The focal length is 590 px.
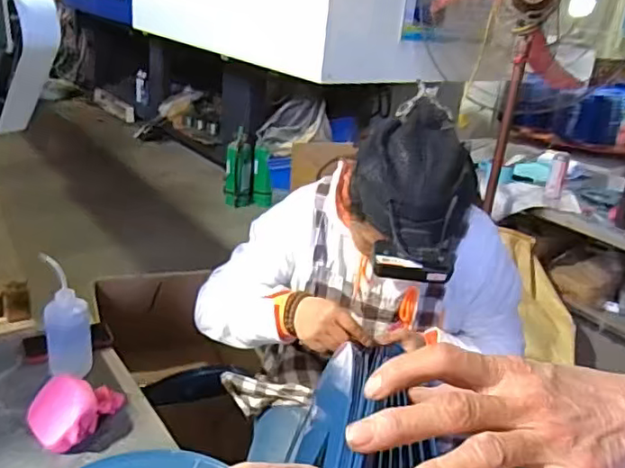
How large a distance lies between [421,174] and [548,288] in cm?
157.3

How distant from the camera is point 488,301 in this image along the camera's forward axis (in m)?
1.010

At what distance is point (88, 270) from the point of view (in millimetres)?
2577

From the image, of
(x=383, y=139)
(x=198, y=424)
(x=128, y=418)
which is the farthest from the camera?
(x=198, y=424)

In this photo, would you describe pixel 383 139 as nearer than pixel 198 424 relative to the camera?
Yes

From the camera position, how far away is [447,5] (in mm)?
2322

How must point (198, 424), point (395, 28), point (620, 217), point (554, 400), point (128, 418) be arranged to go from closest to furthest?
point (554, 400) → point (128, 418) → point (198, 424) → point (620, 217) → point (395, 28)

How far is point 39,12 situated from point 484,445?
757 millimetres

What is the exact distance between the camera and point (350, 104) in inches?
110.14

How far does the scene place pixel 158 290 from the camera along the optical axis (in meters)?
1.872

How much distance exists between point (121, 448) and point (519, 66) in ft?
6.003

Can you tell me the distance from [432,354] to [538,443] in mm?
65

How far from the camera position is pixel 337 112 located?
2.868 metres

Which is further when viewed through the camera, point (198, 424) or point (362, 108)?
point (362, 108)

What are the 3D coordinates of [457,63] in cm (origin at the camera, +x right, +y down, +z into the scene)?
(55.9, -65.9, 228.3)

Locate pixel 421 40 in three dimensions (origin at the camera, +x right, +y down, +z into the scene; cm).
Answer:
(43.6, -77.6, 237.2)

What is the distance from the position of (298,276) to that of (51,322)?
43.9 cm

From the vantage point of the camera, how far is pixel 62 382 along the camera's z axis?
953 mm

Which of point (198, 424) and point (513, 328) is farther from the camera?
point (198, 424)

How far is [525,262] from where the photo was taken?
2.190 meters

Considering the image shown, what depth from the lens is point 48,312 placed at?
103.1 centimetres

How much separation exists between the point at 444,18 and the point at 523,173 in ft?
2.491

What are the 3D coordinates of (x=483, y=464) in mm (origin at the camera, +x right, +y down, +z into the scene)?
(79, 107, 274)
